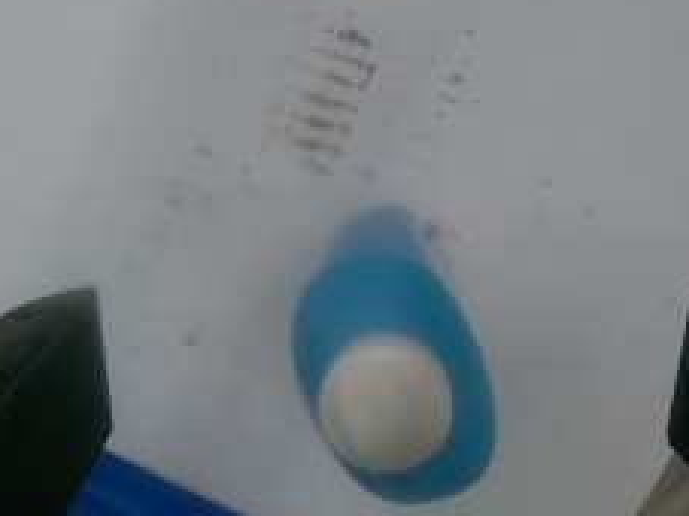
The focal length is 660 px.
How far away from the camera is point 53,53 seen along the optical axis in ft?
1.13

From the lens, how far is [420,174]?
0.34 m

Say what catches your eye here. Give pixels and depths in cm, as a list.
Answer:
- cap [383, 402]: 15.2 cm

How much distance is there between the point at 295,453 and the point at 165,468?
77 mm

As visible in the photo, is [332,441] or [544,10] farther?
[544,10]

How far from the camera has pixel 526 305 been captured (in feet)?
1.12

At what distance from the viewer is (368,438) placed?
0.506 feet

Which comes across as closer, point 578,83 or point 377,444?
point 377,444

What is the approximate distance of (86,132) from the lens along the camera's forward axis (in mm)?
348

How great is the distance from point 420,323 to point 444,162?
175mm

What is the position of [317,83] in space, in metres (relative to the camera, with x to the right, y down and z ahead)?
(-0.014, -0.088, 0.334)

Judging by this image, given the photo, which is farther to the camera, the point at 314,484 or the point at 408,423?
the point at 314,484

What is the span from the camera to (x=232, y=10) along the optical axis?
332 millimetres

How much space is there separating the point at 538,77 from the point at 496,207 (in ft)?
0.22

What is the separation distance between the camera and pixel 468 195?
13.22 inches

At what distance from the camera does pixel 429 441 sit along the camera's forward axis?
6.15 inches

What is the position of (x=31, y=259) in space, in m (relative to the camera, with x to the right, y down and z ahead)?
(-0.175, 0.001, 0.361)

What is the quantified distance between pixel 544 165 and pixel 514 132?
2.2 centimetres
